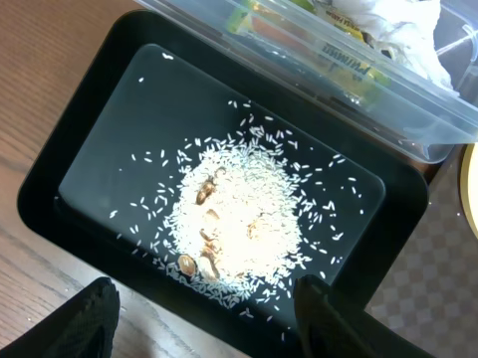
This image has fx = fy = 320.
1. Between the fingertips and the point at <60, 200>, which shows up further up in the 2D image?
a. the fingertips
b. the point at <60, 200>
b
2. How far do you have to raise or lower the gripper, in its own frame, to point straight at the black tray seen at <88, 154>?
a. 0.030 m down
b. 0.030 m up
a
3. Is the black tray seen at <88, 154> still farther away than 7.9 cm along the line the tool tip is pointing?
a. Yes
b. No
a
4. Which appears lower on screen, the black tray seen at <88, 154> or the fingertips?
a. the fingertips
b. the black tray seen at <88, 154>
a
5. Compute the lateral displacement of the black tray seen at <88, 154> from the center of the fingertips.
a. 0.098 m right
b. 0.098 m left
b
